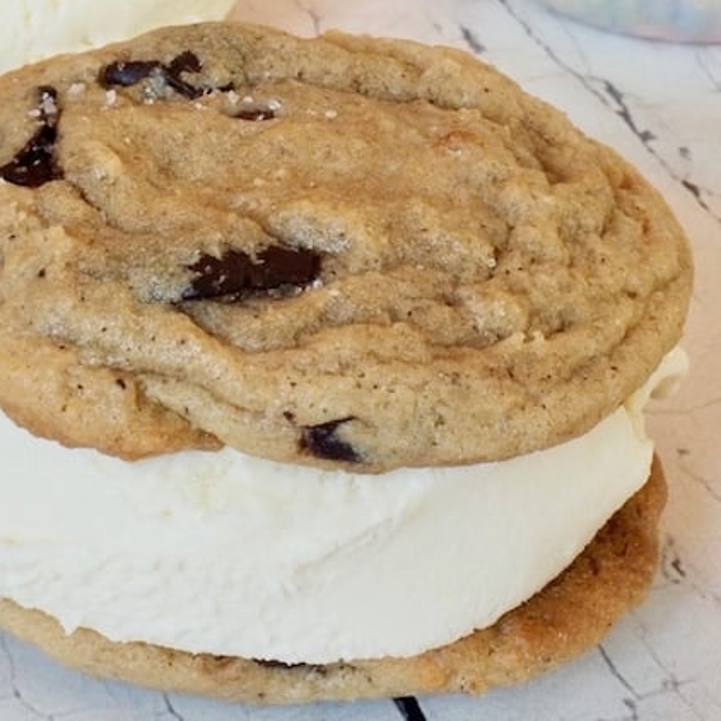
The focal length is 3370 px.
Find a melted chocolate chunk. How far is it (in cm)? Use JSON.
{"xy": [253, 272], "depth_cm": 35.4}
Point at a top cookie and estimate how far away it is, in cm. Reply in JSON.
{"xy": [286, 248], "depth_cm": 35.8}
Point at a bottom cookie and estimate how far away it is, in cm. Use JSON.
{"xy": [421, 674], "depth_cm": 36.0}
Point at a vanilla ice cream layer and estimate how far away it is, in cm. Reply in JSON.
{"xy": [221, 520], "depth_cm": 35.0}
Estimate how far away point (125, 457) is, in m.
0.344
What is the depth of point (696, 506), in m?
0.396
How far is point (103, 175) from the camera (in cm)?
36.9
